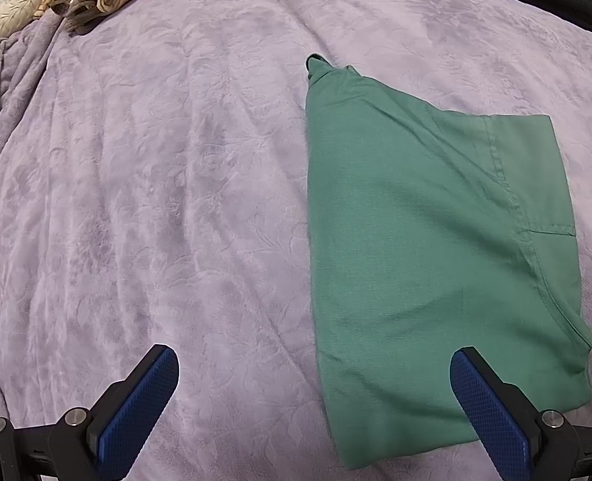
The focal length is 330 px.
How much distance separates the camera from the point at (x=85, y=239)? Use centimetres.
approx. 32.6 centimetres

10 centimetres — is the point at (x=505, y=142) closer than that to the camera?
nope

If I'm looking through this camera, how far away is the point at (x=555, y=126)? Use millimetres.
approx. 298 millimetres

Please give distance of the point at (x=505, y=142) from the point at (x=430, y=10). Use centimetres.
approx. 25.5 centimetres

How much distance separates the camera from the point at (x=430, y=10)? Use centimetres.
approx. 36.2 centimetres

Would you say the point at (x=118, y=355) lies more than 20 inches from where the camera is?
nope

